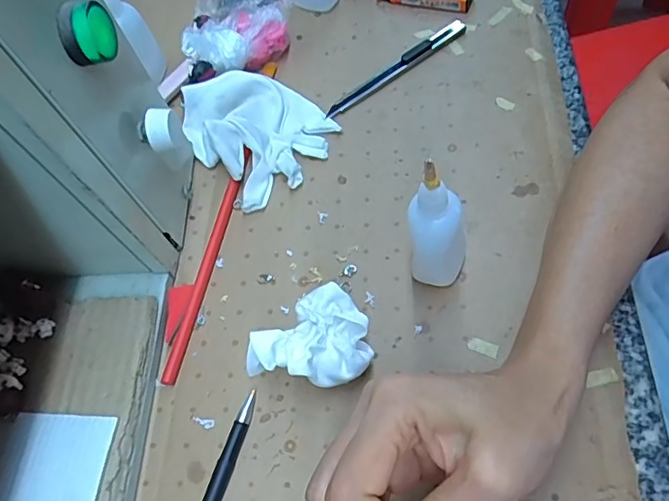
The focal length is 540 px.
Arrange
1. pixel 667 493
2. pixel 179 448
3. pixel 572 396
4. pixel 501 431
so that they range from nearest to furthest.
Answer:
pixel 501 431 < pixel 572 396 < pixel 667 493 < pixel 179 448

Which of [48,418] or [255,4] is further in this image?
[255,4]

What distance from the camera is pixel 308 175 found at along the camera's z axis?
0.39 m

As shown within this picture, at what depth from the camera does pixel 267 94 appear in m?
0.42

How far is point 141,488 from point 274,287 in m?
0.14

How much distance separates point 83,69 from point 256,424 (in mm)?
208

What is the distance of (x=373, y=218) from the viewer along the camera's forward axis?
0.36 m

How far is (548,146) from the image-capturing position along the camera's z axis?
1.223 ft

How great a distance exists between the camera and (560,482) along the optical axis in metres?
0.27

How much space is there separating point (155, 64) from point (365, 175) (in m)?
0.22

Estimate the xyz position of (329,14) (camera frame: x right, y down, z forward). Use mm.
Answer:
(-4, -209, 482)

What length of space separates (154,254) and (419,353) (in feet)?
0.56

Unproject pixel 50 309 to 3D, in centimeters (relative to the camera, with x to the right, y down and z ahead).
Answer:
(-17.4, 3.7, 34.5)

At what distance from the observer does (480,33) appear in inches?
17.20

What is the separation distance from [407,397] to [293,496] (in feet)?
0.39

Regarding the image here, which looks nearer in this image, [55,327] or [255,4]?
[55,327]

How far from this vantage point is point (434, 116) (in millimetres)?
395

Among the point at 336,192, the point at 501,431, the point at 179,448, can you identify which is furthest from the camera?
the point at 336,192

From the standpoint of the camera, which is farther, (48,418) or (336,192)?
(336,192)

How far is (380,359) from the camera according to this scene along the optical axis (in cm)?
31.5

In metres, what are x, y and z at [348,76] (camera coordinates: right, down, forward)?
(0.011, -0.137, 0.429)

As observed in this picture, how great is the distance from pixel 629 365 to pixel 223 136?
30.2 centimetres

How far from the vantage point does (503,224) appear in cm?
34.3
